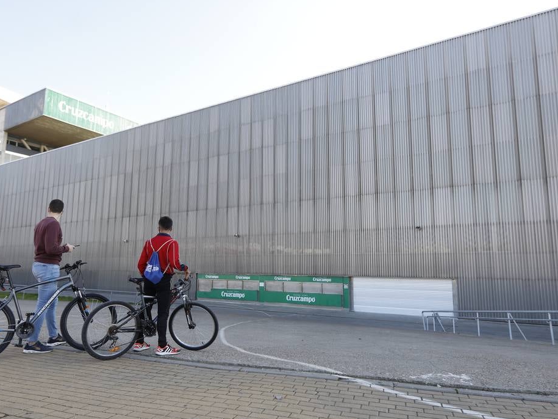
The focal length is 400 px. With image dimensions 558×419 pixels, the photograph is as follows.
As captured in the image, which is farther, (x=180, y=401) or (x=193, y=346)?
(x=193, y=346)

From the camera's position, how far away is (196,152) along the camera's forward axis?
2587 cm

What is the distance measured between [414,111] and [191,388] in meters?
18.2

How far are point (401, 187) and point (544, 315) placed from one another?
7.64m

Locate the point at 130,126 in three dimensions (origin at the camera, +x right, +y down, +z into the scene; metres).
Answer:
(-19.11, -10.69, 50.48)

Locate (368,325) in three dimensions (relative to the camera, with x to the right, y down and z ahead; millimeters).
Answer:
(3269, 4243, 14508)

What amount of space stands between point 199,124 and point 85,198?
11.8 metres

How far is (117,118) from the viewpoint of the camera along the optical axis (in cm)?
4769

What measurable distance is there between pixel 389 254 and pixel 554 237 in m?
6.45

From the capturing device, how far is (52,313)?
17.7 ft

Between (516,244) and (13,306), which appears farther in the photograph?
(516,244)

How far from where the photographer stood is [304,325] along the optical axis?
12.1 meters

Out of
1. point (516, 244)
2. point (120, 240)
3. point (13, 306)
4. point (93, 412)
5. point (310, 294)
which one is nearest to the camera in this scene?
point (93, 412)

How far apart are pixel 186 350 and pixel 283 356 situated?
146 cm

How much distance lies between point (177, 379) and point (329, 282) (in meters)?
16.3

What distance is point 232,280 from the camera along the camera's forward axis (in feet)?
75.2

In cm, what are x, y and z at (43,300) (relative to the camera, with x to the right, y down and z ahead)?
(-318, 122, 526)

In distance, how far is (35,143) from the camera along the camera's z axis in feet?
157

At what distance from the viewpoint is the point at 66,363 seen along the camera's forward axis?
16.0 feet

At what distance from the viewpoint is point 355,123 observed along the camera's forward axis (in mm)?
20824

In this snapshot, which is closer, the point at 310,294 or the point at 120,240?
the point at 310,294

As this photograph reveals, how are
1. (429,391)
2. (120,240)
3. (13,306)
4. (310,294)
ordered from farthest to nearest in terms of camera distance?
(120,240) > (310,294) > (13,306) > (429,391)

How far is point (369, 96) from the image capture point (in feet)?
67.9
